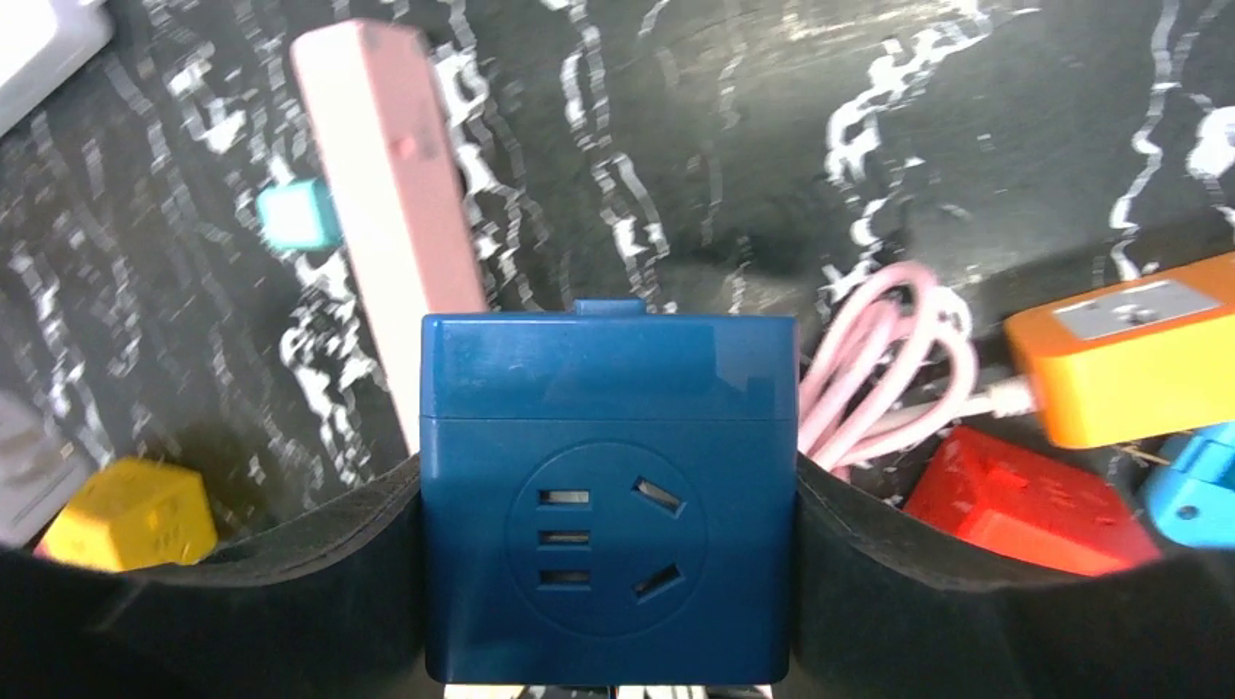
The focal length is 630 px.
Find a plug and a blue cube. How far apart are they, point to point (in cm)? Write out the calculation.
Plug: at (1120, 348), depth ≈ 17.7 cm
Blue cube: at (297, 217), depth ≈ 25.3 cm
Difference in the image plane ≈ 27.7 cm
Depth difference = 25.3 - 17.7 = 7.6 cm
Total distance = √(difference in the image plane² + depth difference²) = √(27.7² + 7.6²) = 28.7 cm
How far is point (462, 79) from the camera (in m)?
0.256
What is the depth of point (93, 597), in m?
0.043
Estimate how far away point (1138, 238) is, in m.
0.207
